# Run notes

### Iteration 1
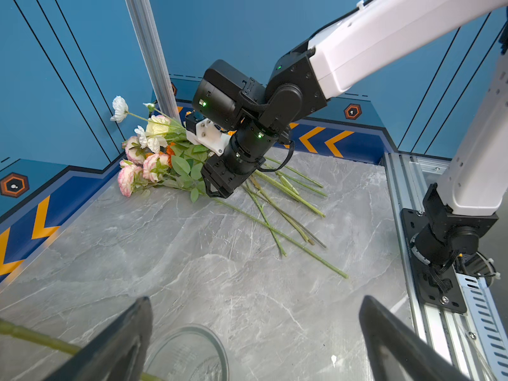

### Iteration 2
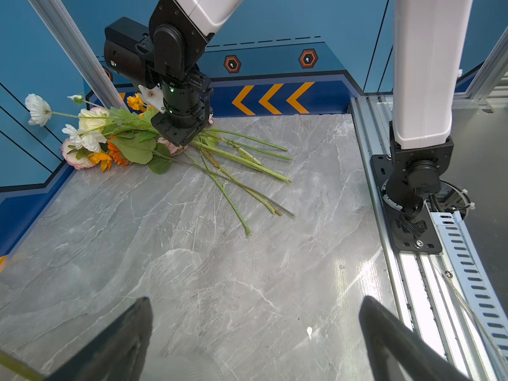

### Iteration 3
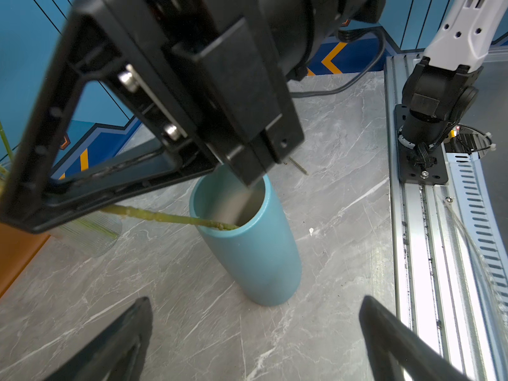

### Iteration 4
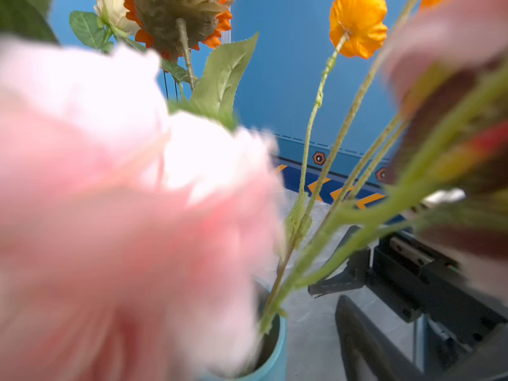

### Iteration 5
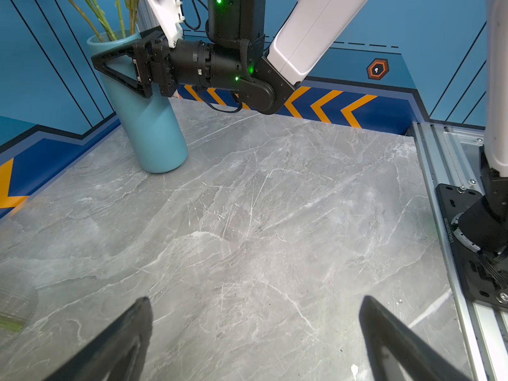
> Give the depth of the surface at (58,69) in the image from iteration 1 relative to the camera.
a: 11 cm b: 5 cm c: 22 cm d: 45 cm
d
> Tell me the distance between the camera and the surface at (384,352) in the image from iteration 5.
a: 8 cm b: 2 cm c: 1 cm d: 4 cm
a
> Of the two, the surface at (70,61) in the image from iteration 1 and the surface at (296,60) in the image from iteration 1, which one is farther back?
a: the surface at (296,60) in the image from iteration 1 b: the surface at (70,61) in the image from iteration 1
b
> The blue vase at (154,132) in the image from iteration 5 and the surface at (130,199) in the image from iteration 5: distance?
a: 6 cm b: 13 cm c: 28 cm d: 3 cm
b
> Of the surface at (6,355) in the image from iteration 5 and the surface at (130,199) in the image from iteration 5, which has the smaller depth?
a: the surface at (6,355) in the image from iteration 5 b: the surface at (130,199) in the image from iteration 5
a
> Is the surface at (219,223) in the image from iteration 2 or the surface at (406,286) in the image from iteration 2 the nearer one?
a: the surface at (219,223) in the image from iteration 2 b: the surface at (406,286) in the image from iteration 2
b
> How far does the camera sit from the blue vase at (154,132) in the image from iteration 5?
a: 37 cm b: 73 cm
a
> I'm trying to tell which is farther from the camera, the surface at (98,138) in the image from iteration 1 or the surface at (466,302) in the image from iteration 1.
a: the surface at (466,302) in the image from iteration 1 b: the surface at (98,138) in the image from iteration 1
b
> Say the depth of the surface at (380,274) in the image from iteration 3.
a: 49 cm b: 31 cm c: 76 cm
b
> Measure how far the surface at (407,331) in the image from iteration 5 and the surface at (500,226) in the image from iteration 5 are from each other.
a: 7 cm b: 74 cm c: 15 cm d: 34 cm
d
